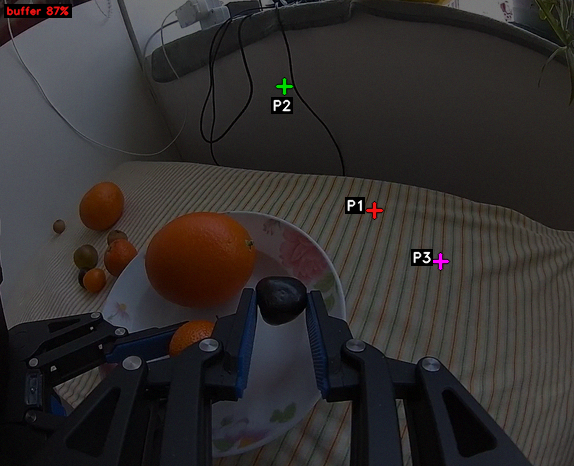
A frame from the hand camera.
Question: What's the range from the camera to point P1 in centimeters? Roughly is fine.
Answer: ~22cm

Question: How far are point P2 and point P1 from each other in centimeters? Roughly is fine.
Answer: ~25cm

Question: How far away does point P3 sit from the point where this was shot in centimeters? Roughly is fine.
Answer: ~17cm

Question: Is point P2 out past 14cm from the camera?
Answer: yes

